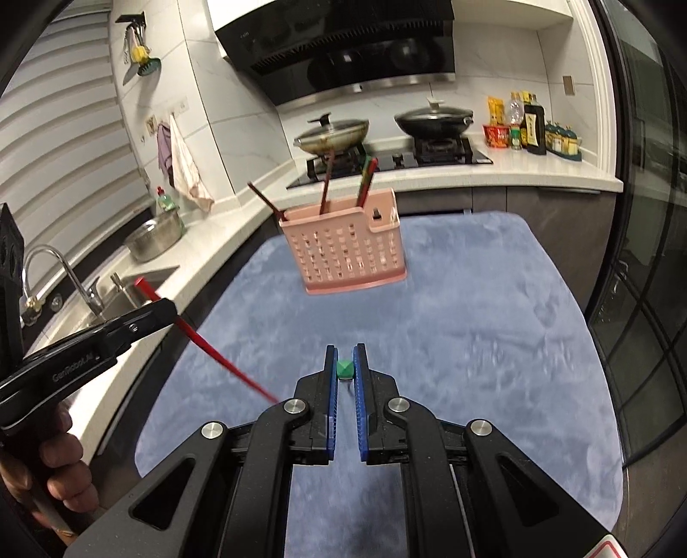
Depth to the point at <364, 90>, please.
Depth: 0.990 m.
is the point at <168, 451> more distant from the lens than the point at <149, 344>
no
What is the depth value of the point at <162, 408>?
About 0.343 m.
